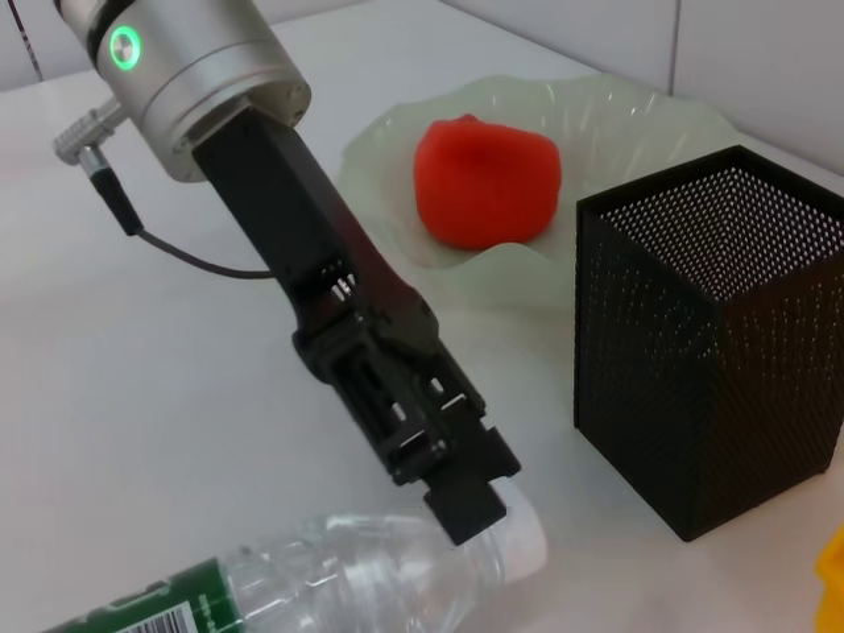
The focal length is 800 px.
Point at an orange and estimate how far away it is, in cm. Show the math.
Pixel: (488, 178)
Edge pixels: (414, 183), (561, 183)
Size in the image = 561 - 414 = 147 px
Physical size ~ 8.2 cm
Depth = focal length * physical size / size in the image = 800 * 8.2 / 147 = 44.6 cm
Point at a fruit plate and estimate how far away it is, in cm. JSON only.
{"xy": [620, 106], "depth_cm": 50.0}
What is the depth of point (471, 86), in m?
0.509
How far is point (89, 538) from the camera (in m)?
0.318
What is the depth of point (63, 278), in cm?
47.3
